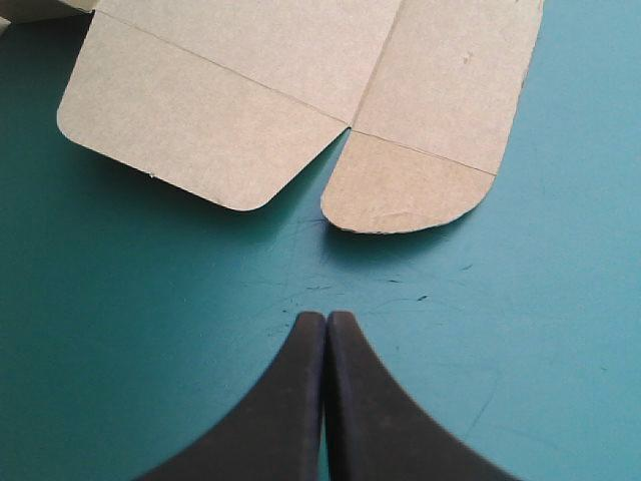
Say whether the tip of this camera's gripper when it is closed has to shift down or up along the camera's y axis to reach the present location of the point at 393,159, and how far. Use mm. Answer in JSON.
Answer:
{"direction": "up", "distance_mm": 69}

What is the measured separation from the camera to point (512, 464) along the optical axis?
25.2 cm

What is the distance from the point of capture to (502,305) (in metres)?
0.28

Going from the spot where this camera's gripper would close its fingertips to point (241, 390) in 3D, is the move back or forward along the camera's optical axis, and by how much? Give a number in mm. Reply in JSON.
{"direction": "forward", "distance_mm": 144}

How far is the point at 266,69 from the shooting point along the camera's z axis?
0.33 m

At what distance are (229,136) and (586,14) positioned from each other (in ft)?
0.90

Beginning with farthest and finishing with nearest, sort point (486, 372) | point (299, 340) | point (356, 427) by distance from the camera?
point (486, 372), point (299, 340), point (356, 427)

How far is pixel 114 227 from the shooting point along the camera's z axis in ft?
1.00

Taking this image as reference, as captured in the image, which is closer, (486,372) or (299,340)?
(299,340)

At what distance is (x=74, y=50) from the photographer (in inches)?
14.05

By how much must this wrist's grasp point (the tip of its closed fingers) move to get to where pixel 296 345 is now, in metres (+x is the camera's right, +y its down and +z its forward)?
(-0.006, -0.006, -0.023)

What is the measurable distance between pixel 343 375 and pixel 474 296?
0.703ft

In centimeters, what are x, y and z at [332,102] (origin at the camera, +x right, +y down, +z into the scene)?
(0.8, -7.7, 33.2)

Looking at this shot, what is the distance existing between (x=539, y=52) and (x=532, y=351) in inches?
8.21

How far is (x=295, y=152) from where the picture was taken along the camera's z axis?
0.31 metres

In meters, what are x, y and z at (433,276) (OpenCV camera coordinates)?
(0.067, 0.034, 0.290)

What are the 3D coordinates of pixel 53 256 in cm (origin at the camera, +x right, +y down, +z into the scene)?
(-15.9, 2.3, 29.9)

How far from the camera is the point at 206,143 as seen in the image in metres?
0.30

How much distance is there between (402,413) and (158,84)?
278mm

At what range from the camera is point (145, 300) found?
0.29m

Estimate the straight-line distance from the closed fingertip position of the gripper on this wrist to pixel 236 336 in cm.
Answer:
16.7

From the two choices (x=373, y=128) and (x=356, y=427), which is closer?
(x=356, y=427)

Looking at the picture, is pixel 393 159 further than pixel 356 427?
Yes

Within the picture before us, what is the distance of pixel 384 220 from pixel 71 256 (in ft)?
0.61

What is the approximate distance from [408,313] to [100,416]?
17.4cm

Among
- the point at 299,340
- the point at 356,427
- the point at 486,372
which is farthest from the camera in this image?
the point at 486,372

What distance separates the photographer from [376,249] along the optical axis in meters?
0.30
